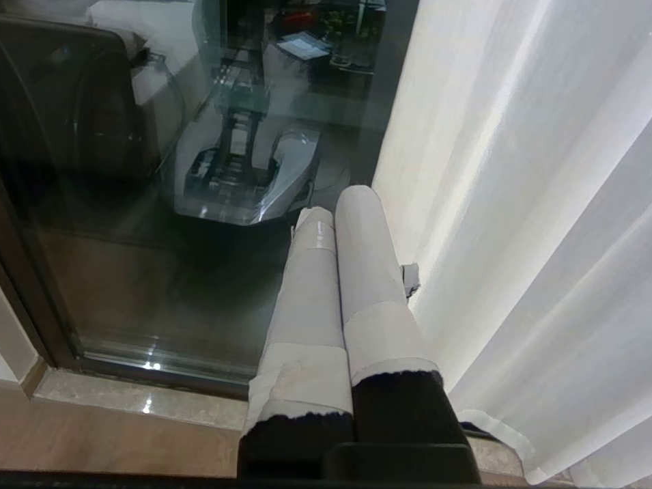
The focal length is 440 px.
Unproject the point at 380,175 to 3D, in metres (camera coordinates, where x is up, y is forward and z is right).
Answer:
(0.102, 0.656, 0.080)

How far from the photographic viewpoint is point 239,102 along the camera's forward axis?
61.2cm

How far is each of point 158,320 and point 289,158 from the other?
55.4cm

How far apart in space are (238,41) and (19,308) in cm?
82.3

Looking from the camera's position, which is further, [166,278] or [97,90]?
[166,278]

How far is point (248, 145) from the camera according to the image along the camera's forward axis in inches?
25.91

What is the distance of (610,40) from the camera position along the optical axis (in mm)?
454

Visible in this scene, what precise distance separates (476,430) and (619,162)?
79.0 centimetres

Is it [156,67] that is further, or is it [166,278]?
[166,278]

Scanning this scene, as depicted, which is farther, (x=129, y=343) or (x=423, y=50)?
(x=129, y=343)

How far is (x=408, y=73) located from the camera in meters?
0.538

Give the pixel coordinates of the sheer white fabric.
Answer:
(543, 203)

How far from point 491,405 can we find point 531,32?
0.817 m

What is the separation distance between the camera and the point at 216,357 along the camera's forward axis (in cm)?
106.2

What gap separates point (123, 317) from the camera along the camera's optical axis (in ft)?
3.266

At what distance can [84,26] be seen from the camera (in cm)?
56.0

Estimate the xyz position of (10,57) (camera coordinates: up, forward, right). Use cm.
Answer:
(26.7, 59.4, -44.8)

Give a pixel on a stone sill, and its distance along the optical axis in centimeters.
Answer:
(146, 403), 108.1 centimeters

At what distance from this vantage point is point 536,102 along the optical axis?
1.687ft
